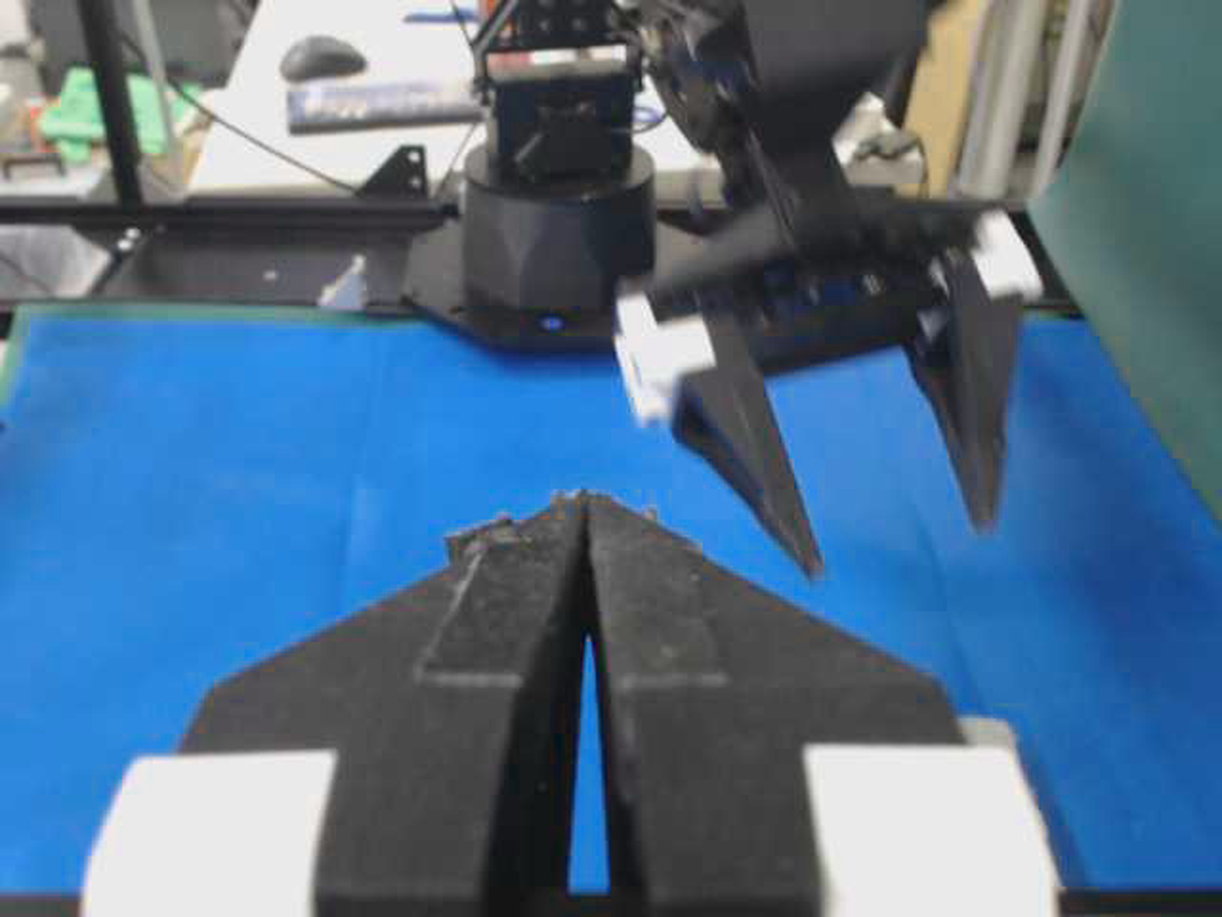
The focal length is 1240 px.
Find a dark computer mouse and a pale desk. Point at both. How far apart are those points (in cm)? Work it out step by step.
Dark computer mouse: at (321, 54), depth ≈ 134.9 cm
Pale desk: at (424, 52), depth ≈ 140.2 cm
Difference across the image ≈ 10.6 cm
Depth difference = 140.2 - 134.9 = 5.3 cm
Distance = sqrt(difference across the image^2 + depth difference^2) = sqrt(10.6^2 + 5.3^2) = 11.9 cm
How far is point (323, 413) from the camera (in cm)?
70.2
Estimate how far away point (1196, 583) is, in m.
0.596
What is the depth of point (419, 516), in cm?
62.5
